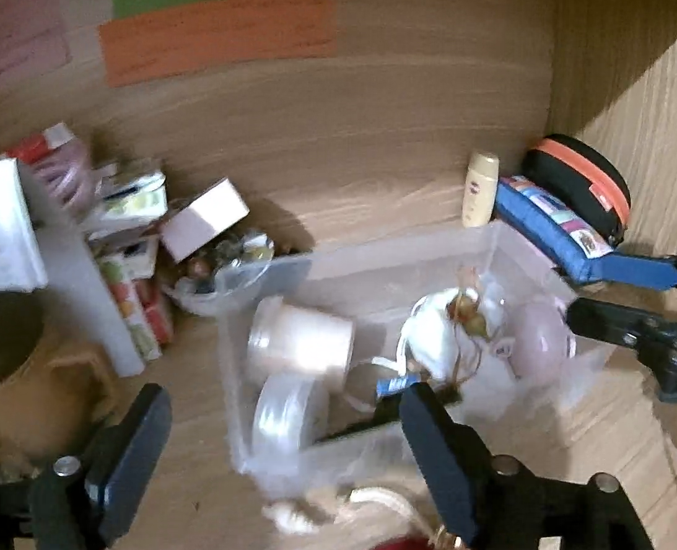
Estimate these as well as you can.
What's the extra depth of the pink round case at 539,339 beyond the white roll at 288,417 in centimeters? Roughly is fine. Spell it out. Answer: Three centimetres
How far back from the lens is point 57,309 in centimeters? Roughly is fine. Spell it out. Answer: Twenty-one centimetres
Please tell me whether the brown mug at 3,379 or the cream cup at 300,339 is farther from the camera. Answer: The cream cup
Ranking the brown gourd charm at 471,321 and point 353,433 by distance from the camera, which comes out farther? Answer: The brown gourd charm at 471,321
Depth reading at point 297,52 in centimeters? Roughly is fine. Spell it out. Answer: Twenty-nine centimetres
